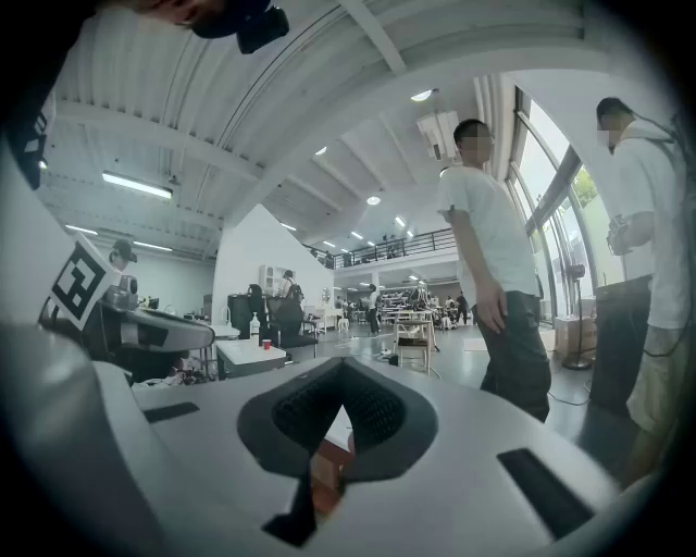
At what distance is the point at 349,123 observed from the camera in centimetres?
112.0

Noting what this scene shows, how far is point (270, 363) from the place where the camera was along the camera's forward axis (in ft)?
3.645

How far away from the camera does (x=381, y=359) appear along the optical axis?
240.3 cm

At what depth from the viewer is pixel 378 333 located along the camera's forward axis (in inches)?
192.55

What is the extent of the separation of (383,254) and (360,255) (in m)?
1.076

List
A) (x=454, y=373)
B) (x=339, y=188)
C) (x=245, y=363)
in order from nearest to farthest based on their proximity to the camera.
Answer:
1. (x=245, y=363)
2. (x=454, y=373)
3. (x=339, y=188)

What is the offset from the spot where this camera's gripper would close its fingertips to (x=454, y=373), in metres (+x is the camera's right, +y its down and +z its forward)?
(1.282, 1.086, 1.480)

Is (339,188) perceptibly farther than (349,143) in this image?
Yes

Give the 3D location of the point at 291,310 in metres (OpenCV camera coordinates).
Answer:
(-0.806, 0.493, 2.364)

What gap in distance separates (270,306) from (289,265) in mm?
2834

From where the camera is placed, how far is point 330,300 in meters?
6.031

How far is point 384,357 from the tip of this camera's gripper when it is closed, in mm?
2746

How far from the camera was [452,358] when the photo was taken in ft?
6.806

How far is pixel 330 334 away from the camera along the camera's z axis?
4.779m

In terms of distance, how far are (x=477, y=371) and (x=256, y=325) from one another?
252.8 centimetres

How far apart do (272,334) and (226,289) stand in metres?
1.814

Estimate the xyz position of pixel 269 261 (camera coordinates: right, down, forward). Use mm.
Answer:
(-2069, -426, 4190)

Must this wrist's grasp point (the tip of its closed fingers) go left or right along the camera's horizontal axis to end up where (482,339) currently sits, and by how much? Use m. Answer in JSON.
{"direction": "right", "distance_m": 2.841}

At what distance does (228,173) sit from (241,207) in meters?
0.587

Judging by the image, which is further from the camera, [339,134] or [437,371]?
[437,371]

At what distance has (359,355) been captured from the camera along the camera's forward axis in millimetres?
2699

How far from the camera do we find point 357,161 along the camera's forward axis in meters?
5.326

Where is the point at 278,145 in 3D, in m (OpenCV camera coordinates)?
(-0.790, -1.556, 1.555)

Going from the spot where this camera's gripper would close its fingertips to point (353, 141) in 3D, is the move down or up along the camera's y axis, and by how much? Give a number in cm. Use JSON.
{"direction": "up", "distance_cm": 440.7}

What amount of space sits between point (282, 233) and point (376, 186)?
4597mm

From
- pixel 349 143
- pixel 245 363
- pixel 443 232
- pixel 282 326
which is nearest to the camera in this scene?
pixel 245 363

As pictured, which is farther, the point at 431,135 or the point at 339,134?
the point at 431,135
